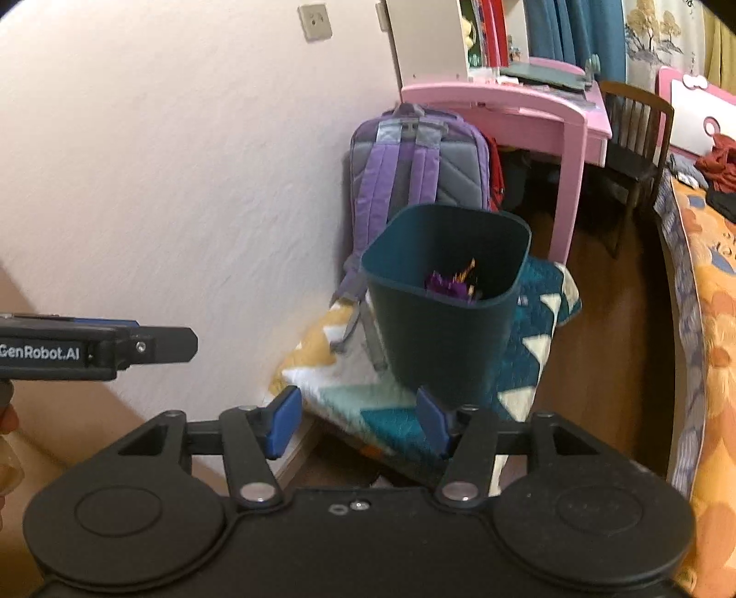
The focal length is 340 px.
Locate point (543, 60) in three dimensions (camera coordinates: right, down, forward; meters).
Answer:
(0.924, -1.292, 1.193)

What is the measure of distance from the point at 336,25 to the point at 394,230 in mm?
511

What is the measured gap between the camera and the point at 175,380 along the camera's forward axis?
1.763 ft

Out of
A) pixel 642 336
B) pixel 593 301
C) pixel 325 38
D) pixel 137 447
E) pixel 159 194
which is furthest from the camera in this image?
pixel 593 301

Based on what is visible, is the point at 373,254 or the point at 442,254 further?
the point at 442,254

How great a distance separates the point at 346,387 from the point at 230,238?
361 mm

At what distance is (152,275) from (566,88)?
1.346 metres

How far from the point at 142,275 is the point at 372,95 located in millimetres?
676

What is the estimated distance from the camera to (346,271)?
32.30 inches

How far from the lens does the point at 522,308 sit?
71.5cm

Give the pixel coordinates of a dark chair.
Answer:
(635,138)

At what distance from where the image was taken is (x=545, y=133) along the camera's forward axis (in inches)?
26.18

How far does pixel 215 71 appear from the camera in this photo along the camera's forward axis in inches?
16.05

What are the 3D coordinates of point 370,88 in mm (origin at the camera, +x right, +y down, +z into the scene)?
(20, -562, 717)

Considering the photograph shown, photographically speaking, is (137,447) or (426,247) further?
(426,247)

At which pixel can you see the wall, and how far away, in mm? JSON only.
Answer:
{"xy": [184, 184], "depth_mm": 451}

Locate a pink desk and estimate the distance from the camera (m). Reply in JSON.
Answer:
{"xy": [529, 115], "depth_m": 0.655}

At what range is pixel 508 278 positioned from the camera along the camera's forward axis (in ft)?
1.787

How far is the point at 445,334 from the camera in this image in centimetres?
44.0

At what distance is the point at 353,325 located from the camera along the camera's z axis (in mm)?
782
